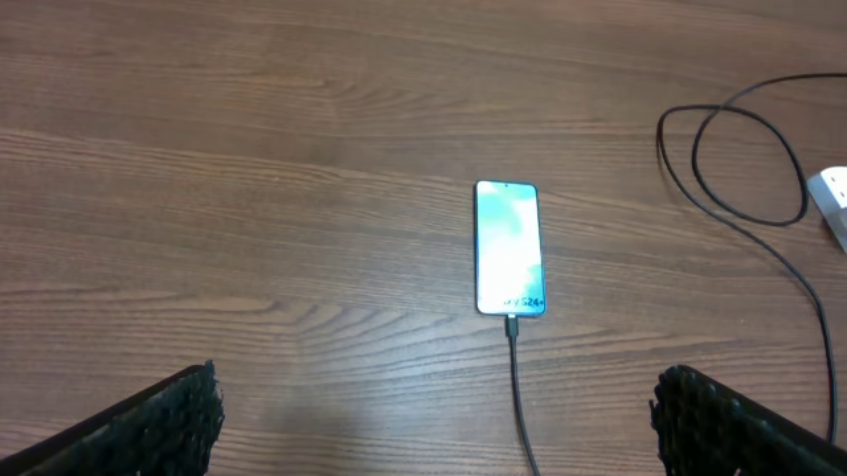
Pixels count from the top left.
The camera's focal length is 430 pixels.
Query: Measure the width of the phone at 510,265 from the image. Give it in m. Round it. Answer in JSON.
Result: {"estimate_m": 0.07}
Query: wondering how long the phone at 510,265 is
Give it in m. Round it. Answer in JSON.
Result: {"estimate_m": 0.15}
